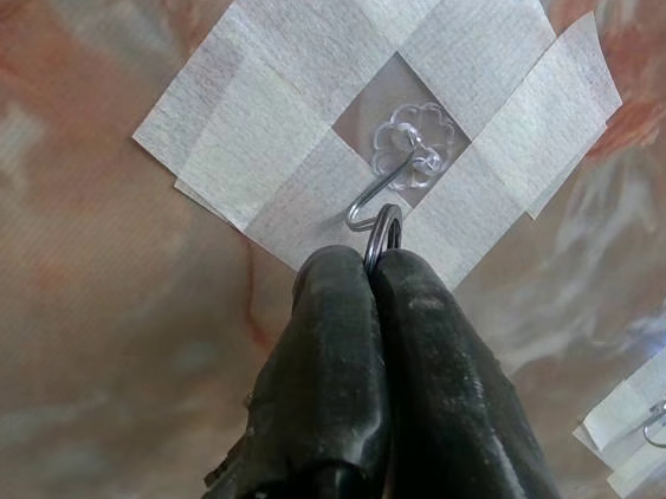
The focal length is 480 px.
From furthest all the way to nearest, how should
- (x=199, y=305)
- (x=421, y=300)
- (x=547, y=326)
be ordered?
(x=547, y=326)
(x=199, y=305)
(x=421, y=300)

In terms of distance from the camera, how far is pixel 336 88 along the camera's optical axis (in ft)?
0.364

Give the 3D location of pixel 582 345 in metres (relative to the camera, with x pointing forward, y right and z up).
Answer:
(0.193, 0.099, -0.039)

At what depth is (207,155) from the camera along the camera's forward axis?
0.107m

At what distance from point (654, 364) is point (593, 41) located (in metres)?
0.159

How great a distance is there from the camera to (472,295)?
0.157 metres

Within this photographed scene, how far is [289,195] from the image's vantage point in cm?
11.9

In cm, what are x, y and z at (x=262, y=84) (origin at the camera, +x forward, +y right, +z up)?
(10.5, -1.6, 3.6)

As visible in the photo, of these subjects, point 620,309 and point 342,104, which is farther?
point 620,309

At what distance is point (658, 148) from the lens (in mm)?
158

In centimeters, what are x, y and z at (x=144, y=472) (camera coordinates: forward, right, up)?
(14.3, -5.7, -6.7)

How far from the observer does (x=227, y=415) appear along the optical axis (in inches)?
5.70

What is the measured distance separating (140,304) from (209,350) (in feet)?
0.080

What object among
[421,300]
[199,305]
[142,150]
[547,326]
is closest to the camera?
[421,300]

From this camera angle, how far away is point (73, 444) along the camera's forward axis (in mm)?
129

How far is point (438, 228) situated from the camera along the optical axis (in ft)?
0.457

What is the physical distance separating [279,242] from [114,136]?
0.152 ft

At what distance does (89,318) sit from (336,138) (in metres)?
0.074

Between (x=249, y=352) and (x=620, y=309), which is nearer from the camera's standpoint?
(x=249, y=352)

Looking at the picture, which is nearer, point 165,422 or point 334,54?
point 334,54

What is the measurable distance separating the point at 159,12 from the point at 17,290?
6.8 centimetres

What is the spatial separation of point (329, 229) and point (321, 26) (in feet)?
0.163

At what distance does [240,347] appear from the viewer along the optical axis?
135 mm
